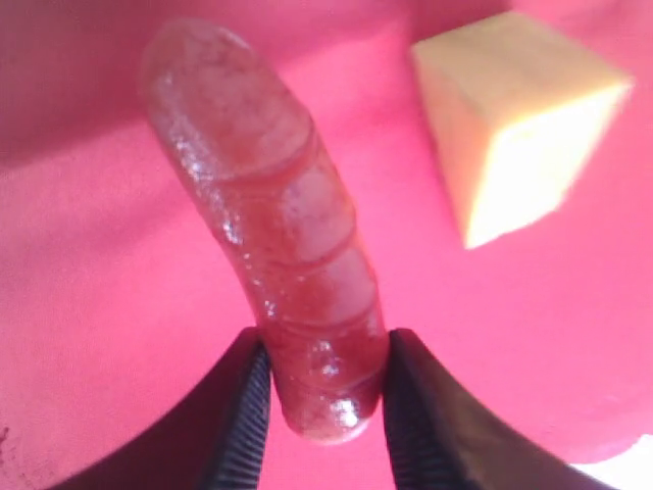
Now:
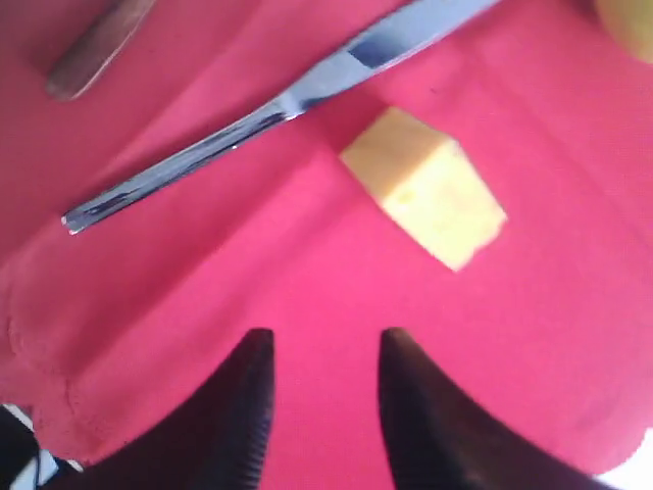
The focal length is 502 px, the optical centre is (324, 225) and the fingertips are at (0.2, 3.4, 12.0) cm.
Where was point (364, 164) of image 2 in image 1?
[463, 70]
